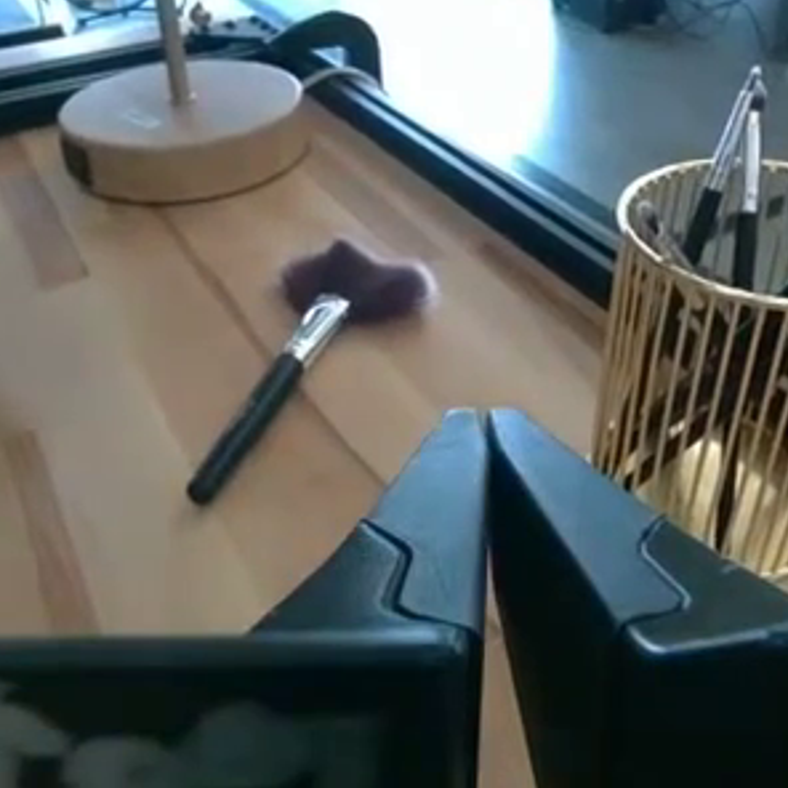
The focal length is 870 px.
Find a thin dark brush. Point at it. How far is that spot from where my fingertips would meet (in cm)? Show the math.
Where the fingertips would meet: pixel (500, 453), depth ≈ 10.9 cm
Thin dark brush: pixel (382, 286), depth ≈ 37.2 cm
Forward = object depth - fingertip depth = 37.2 - 10.9 = 26.3 cm
Right of the fingertips ≈ -2.5 cm
Down from the fingertips ≈ -2.7 cm
Distance = √(forward² + right² + down²) = √(26.3² + (-2.5)² + (-2.7)²) = 26.6 cm
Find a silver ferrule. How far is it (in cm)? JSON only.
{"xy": [328, 312], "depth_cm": 35.9}
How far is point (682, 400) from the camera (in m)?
0.24
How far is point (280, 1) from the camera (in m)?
3.77
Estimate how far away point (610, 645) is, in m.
0.06
